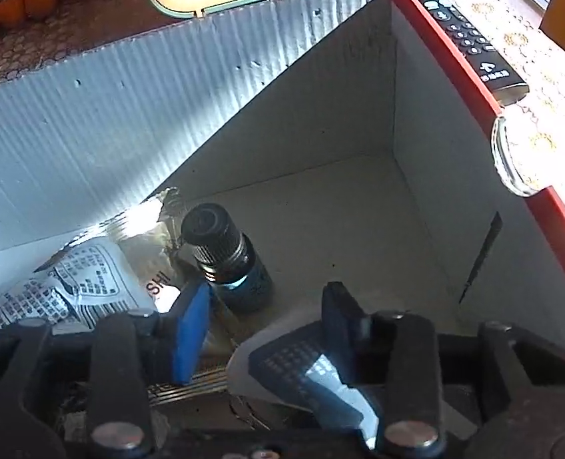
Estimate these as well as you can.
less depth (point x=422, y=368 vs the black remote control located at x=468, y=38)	point x=422, y=368
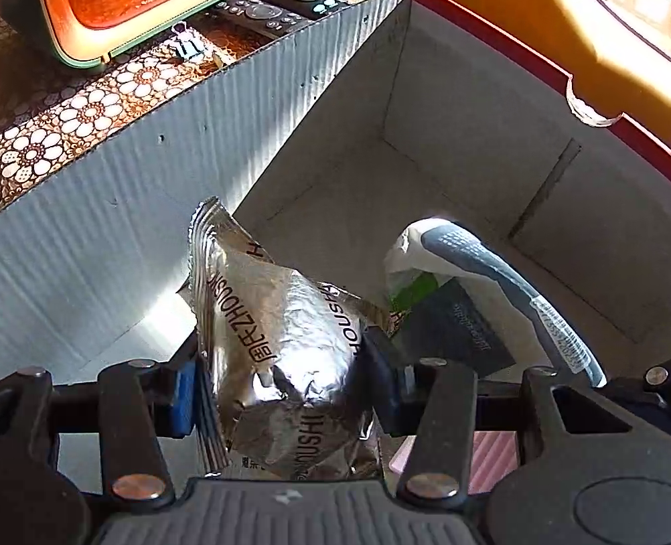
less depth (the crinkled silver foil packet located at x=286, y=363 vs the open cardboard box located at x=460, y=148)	the crinkled silver foil packet
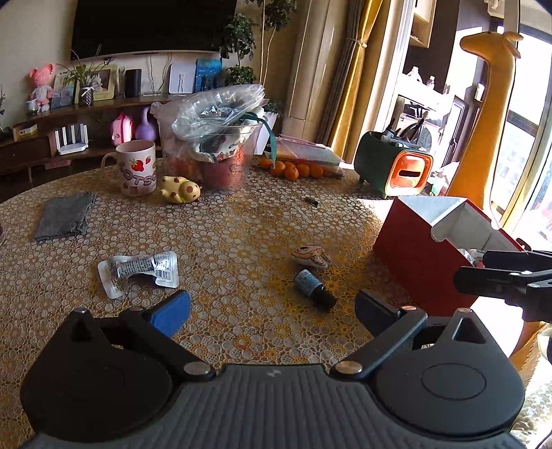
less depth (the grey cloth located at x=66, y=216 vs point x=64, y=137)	the grey cloth located at x=66, y=216
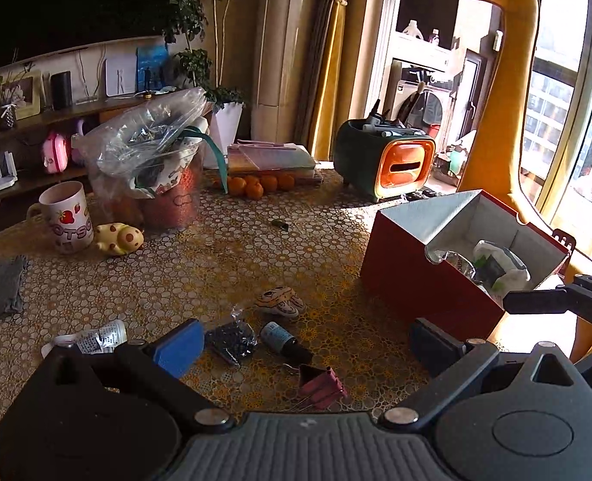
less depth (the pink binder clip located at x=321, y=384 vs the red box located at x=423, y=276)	the pink binder clip
